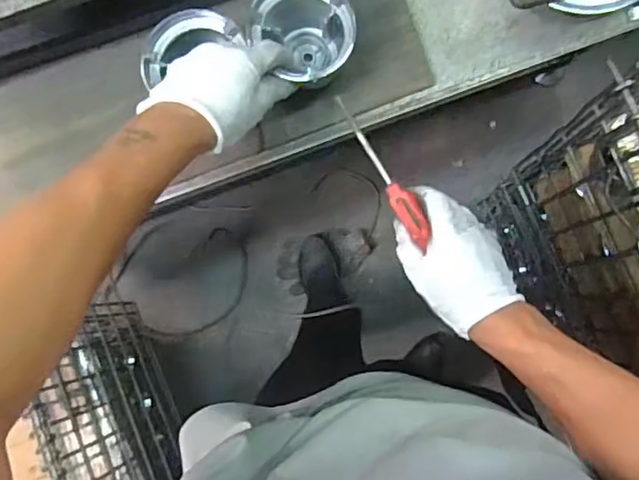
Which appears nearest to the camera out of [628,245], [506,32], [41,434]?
[506,32]

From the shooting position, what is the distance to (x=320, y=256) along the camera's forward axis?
50.66 inches

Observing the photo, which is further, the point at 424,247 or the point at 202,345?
the point at 202,345

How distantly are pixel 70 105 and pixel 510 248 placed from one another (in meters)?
0.809

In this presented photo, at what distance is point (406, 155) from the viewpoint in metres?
1.400

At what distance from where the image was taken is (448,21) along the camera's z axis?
0.575m

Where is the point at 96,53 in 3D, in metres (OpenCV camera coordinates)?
(-0.217, -0.183, 0.582)

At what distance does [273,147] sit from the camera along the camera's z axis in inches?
22.68

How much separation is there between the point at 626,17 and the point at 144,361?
101.4cm

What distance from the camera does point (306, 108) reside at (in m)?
0.574

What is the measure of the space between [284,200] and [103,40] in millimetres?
777

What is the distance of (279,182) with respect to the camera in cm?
133.1

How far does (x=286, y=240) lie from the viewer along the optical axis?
1.358 metres

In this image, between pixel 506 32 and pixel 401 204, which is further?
pixel 506 32

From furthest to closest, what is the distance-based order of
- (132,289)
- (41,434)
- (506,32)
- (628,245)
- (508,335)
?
1. (132,289)
2. (41,434)
3. (628,245)
4. (506,32)
5. (508,335)

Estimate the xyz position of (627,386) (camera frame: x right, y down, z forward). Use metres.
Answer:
(0.223, 0.106, 0.402)

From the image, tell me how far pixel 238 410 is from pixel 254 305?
85.0 cm

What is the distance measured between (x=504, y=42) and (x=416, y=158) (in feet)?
2.731

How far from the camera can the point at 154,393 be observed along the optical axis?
1.174 metres

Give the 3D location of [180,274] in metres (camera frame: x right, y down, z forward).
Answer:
(-0.311, 0.075, 1.346)

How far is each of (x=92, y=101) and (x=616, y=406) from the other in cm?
53.6

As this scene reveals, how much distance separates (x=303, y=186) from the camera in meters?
1.328
